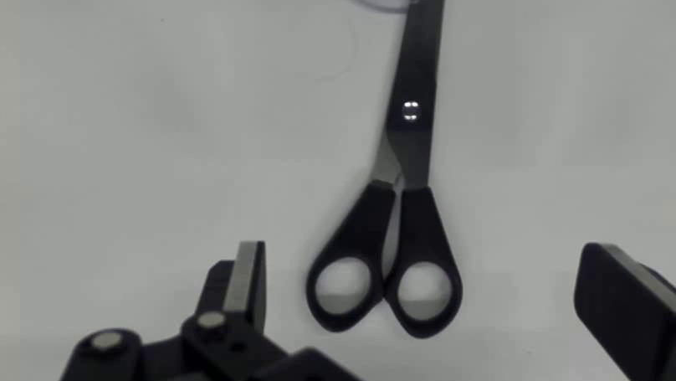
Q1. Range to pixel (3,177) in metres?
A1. 0.176 meters, roughly.

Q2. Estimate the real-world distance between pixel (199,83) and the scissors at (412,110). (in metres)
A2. About 0.064 meters.

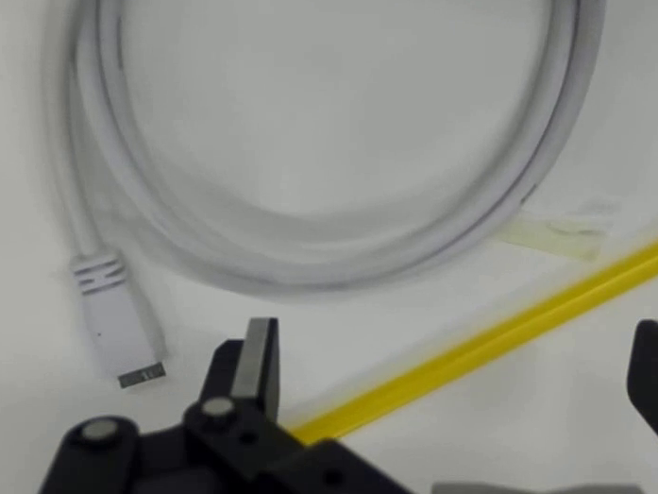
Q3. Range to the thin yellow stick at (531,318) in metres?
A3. 0.184 meters, roughly.

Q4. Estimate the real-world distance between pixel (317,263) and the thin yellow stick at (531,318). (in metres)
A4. About 0.064 meters.

